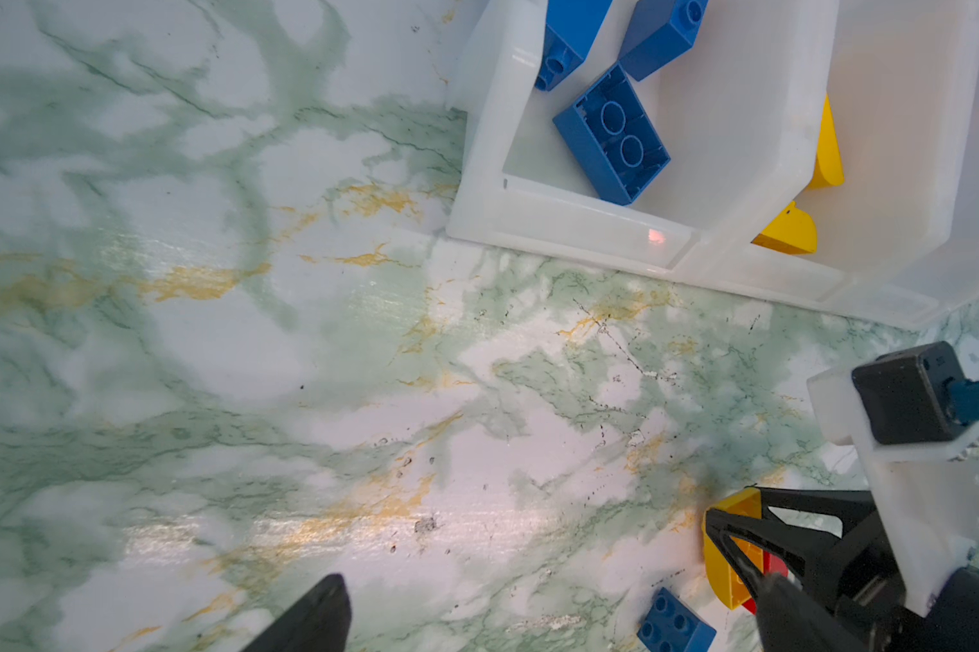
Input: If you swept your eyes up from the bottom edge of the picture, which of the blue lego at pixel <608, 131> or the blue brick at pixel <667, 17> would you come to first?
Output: the blue lego
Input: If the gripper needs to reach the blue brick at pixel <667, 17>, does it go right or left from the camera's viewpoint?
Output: right
